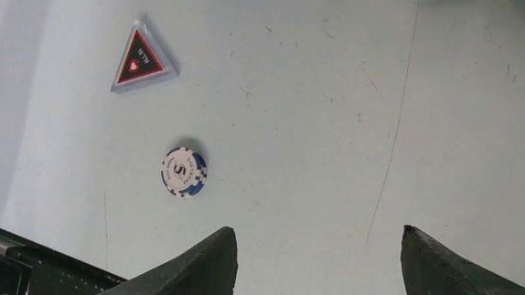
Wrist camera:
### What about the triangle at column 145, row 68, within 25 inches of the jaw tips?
yes

